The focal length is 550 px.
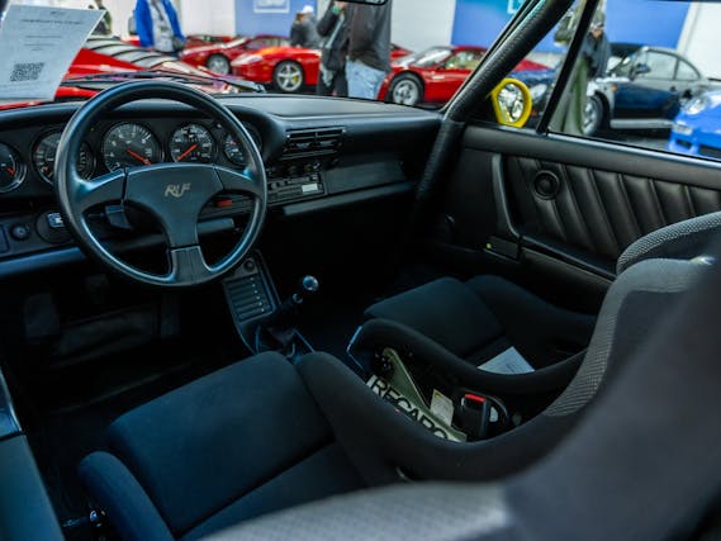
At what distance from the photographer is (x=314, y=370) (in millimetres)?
1259

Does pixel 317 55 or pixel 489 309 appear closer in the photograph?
pixel 489 309

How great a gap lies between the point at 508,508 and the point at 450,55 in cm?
838

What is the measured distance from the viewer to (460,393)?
1355 mm

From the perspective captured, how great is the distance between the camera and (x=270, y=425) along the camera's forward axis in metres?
1.20

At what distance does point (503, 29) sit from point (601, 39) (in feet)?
5.78

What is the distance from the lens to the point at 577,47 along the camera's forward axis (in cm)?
206

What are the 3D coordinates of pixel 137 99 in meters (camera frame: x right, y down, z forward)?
(-0.55, -0.42, 1.32)

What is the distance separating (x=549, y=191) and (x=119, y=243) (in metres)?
1.58

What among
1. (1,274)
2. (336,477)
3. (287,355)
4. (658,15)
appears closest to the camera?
(336,477)

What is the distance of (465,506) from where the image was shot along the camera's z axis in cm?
34

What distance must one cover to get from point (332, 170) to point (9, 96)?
4.39ft

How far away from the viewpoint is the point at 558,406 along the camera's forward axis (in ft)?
2.05

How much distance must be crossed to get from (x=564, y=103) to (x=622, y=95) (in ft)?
15.8

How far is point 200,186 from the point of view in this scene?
1.46 metres

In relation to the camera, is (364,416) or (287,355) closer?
(364,416)

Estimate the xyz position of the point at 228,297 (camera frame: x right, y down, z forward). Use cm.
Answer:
(-52, 11, 215)

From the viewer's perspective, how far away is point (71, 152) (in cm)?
124

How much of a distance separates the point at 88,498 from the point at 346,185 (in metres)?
1.54

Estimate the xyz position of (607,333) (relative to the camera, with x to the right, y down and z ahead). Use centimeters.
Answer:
(27, 7, 62)

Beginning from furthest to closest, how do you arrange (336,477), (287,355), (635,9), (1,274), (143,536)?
(635,9)
(287,355)
(1,274)
(336,477)
(143,536)

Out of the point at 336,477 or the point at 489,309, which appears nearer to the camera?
the point at 336,477

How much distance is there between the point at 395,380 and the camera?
5.29 feet
